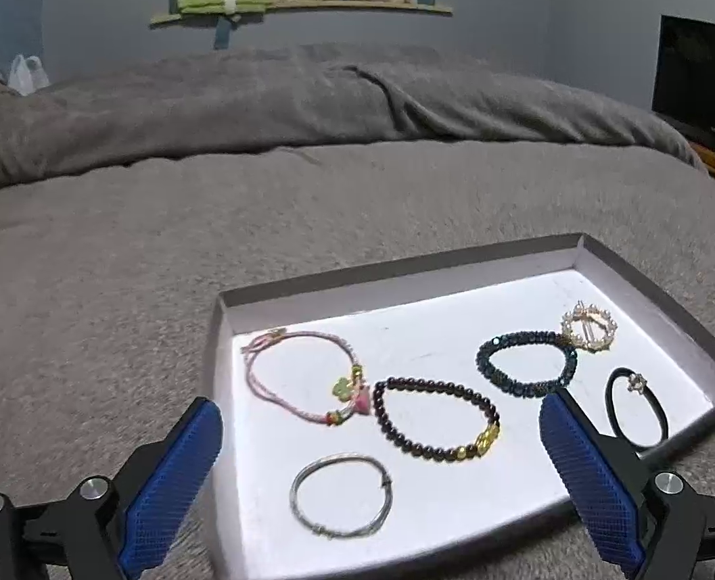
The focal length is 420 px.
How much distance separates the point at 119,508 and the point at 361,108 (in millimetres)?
685

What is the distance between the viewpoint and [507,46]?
2055mm

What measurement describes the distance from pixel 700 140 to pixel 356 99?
137.2 cm

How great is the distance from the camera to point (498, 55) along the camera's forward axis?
6.844ft

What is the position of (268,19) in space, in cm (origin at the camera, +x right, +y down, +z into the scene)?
(-47.5, -137.7, 178.1)

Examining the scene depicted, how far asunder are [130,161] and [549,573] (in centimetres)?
76.4

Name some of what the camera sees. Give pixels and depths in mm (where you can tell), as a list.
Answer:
- shallow white tray (450,345): 261 mm
- silver bangle (339,494)
- dark red bead bracelet (437,419)
- blue bead bracelet (525,362)
- pink cord bracelet (301,372)
- pearl hair clip (588,326): 262 mm

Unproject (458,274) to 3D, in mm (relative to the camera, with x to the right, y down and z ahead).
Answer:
(74, -11, 300)

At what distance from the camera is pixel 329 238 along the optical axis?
388 mm

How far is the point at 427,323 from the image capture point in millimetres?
280

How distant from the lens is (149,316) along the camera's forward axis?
0.294 m

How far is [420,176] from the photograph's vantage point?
52.4 cm

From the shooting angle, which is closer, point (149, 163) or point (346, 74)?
point (149, 163)

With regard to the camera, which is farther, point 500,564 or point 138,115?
point 138,115

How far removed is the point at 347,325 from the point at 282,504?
0.443ft

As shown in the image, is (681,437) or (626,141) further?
(626,141)

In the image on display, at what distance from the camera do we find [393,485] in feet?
0.599

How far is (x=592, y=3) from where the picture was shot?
1.566 meters
